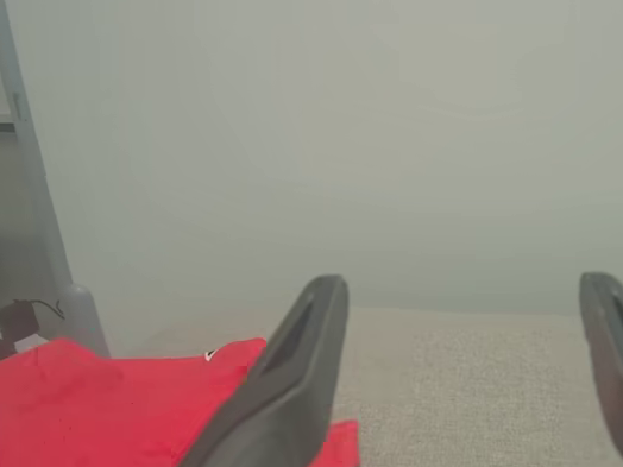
**What's the depth of pixel (90,4) in this frame?
(A) 21.8cm
(B) 76.4cm
(C) 40.8cm**
B

**Say which is more distant from the camera: pixel (394,386) or pixel (102,415).
(A) pixel (394,386)
(B) pixel (102,415)**
A

**Check whether the distance from the camera to pixel (407,212) is below 200cm.
(A) No
(B) Yes**
B

